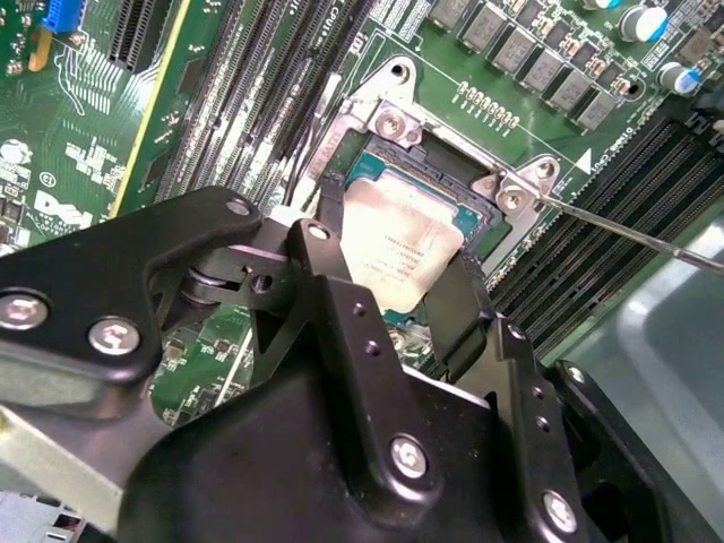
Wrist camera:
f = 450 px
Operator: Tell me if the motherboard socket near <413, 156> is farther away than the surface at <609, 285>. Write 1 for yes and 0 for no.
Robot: 0
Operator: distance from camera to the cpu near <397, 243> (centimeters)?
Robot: 14.4 centimeters.
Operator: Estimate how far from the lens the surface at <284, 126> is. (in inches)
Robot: 5.4 inches.
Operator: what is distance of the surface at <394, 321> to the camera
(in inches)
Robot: 6.8 inches.
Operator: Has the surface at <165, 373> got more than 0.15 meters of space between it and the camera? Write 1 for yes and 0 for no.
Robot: 1
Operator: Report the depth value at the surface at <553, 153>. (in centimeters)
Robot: 14.1 centimeters.
